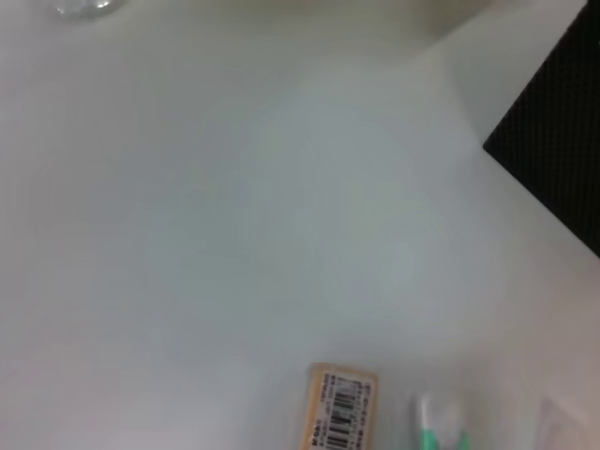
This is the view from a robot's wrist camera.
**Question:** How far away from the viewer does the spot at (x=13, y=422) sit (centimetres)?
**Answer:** ~19.1 centimetres

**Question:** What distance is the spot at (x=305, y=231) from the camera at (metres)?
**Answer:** ~0.217 metres

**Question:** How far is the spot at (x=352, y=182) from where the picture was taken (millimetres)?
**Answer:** ~224 millimetres

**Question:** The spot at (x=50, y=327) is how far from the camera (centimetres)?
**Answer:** ~20.2 centimetres

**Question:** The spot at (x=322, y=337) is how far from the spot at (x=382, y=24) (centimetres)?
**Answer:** ~13.8 centimetres

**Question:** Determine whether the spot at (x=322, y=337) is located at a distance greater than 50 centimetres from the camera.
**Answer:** no

